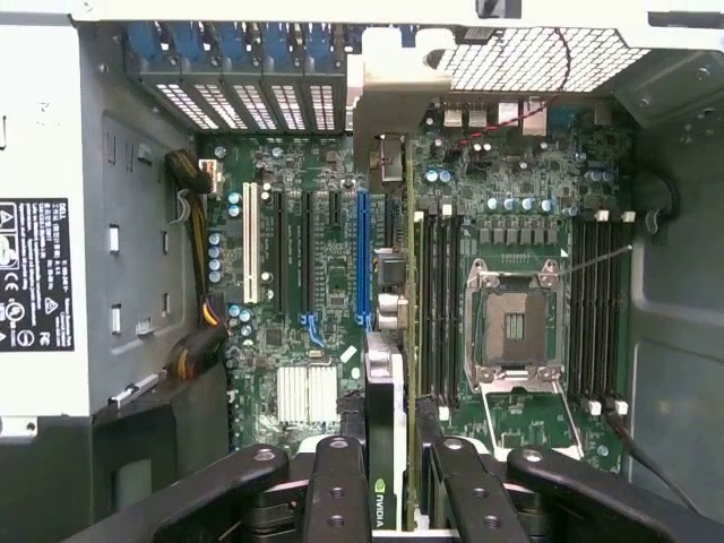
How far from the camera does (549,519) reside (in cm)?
9.3

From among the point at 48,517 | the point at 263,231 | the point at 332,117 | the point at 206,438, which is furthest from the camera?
the point at 263,231

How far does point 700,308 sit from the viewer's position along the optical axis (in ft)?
0.911

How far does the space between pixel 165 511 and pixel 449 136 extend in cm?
30.7

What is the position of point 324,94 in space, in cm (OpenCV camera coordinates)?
(-2.0, -10.2, 24.7)

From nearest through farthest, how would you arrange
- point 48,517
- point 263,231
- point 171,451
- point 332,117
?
1. point 48,517
2. point 171,451
3. point 332,117
4. point 263,231

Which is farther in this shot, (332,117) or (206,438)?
(332,117)

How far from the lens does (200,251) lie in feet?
1.039

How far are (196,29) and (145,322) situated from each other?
0.499 feet

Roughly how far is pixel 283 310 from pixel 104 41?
0.191 metres

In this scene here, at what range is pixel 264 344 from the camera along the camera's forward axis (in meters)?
0.333

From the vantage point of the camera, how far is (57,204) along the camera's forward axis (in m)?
0.183

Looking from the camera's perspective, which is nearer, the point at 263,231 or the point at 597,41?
the point at 597,41

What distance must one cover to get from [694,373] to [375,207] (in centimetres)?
23.7

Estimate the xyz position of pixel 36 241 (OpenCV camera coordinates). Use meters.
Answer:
(-0.135, -0.015, 0.184)

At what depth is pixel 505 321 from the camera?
0.337m

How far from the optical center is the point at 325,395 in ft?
1.087

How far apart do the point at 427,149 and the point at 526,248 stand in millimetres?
106

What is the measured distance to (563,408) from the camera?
34.2 cm

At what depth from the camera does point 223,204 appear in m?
0.327

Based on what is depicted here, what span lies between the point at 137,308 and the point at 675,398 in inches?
13.48

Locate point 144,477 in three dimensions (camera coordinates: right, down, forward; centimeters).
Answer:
(-10.2, 9.5, 20.8)
